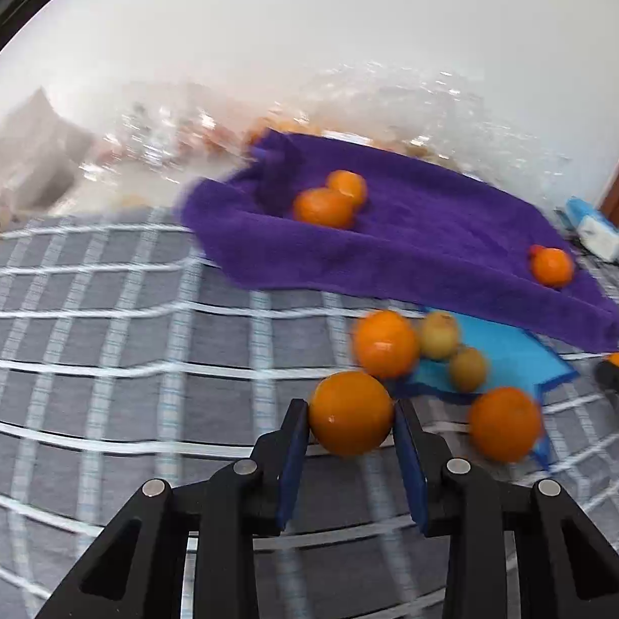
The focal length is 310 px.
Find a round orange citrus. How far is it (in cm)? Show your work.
Location: (351, 405)
Endpoints: (346, 371), (354, 455)
Apparent size = √((354 - 346)² + (455 - 371)²) = 84 px
True size ≈ 3.1 cm
Depth = focal length × true size / apparent size = 310 × 3.1 / 84 = 11.4 cm
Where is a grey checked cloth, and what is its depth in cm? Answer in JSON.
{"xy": [110, 362], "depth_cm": 12.1}
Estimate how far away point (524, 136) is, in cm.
34.9
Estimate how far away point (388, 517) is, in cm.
11.0
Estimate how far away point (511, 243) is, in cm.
30.0
